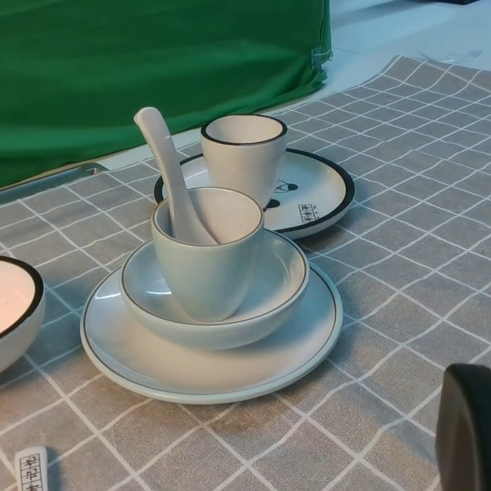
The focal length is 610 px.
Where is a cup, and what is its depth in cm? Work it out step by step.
Location: (207, 271)
Edges: (157, 254), (258, 254)
Size in pixels = 258 - 157 = 101 px
Physical size ≈ 6.5 cm
Depth = focal length × physical size / size in pixels = 610 × 6.5 / 101 = 39.3 cm
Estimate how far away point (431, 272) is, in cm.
49.4
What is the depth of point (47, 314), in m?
0.459
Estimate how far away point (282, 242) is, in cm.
44.3
